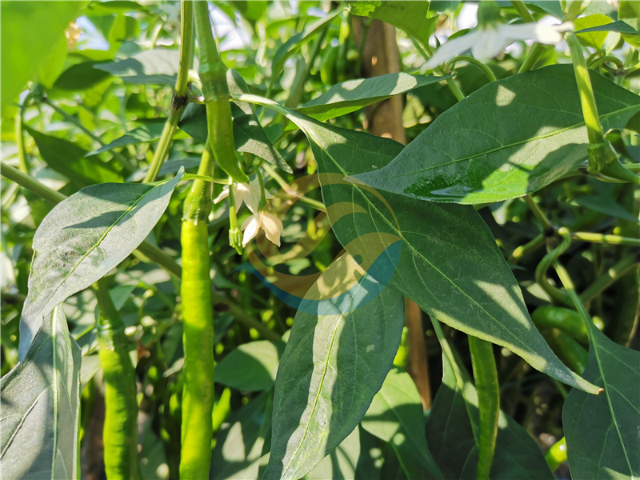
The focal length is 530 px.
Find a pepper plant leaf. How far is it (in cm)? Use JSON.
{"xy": [427, 246], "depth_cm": 15.5}
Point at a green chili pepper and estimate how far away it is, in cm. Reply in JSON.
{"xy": [561, 321], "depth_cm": 22.7}
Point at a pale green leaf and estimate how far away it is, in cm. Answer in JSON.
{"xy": [87, 242], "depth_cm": 14.7}
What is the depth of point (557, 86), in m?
0.154
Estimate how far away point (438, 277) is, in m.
0.152
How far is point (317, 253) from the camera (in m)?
0.285
